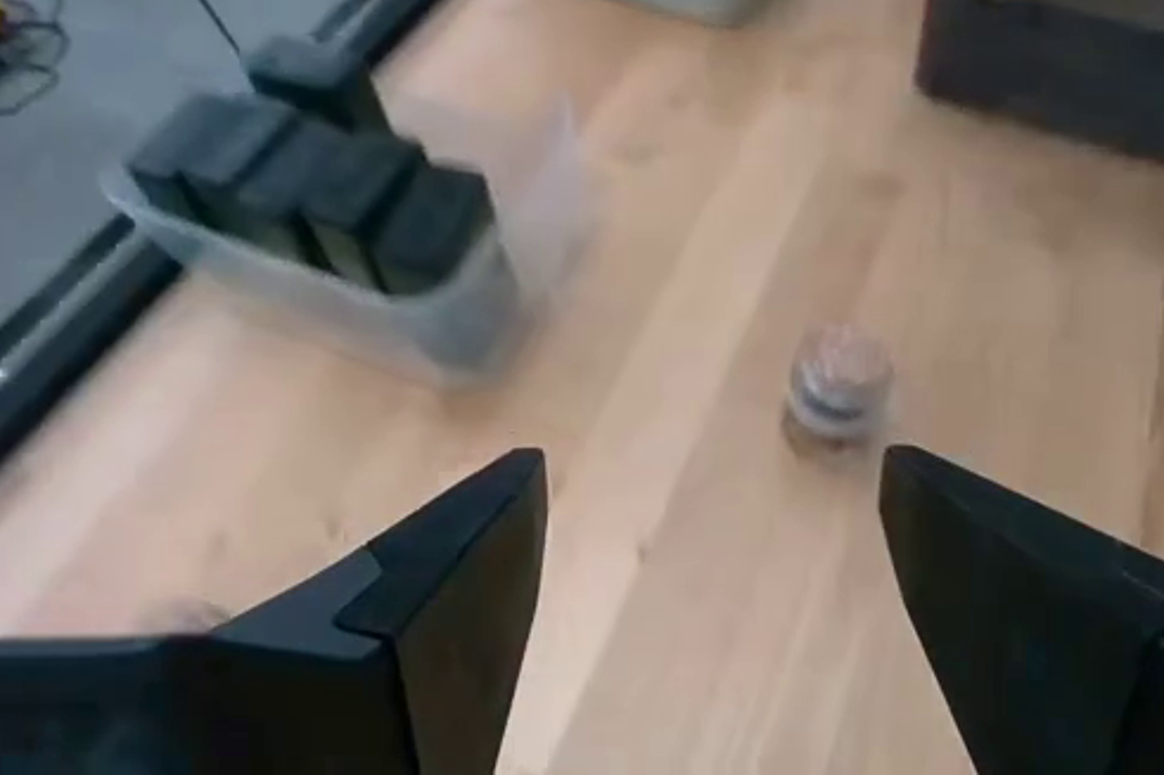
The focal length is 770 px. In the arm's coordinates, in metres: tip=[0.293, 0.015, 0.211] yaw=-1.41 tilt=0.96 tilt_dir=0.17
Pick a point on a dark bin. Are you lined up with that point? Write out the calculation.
Dark bin: at (1127, 43)
Spot straight below the gripper: (672, 740)
Error right in the image ≈ 0.236 m
Error up in the image ≈ 0.301 m
Image right, in the arm's axes = (cos(yaw), sin(yaw)) = (cos(-1.41), sin(-1.41)) = (0.160, -0.987)
Image up, in the arm's axes = (-sin(yaw), cos(yaw)) = (0.987, 0.160)
Move = error right × image right + error up × image up = 0.236 × (0.160, -0.987) + 0.301 × (0.987, 0.160) = (0.335, -0.185) m
Goal = tip + move = (0.293, 0.015) + (0.335, -0.185) = (0.628, -0.170) m
Length of the move = √(0.335² + (-0.185)²) = 0.383 m
Lined up (within 0.02 m)? 0.383 ≥ 0.02, so no
